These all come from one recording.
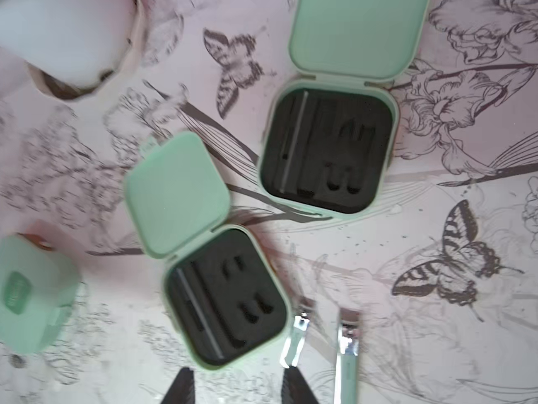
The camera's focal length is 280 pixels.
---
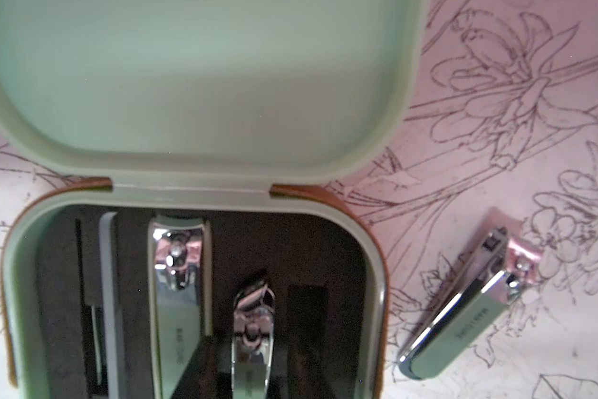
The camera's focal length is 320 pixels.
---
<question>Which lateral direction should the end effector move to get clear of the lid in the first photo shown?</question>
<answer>Right.</answer>
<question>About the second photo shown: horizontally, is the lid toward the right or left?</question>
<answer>Left.</answer>
